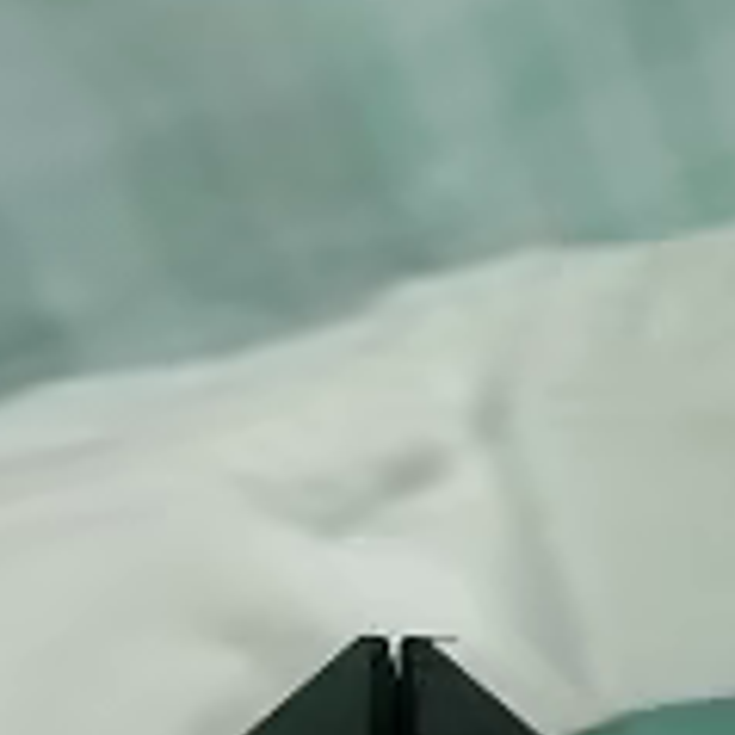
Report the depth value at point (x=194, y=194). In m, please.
Point (x=194, y=194) is at a depth of 0.419 m.
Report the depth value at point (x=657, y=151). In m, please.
Point (x=657, y=151) is at a depth of 0.528 m.
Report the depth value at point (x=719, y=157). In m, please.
Point (x=719, y=157) is at a depth of 0.549 m.
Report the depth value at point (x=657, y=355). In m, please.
Point (x=657, y=355) is at a depth of 0.526 m.
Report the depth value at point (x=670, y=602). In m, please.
Point (x=670, y=602) is at a depth of 0.518 m.
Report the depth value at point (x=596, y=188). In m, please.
Point (x=596, y=188) is at a depth of 0.509 m.
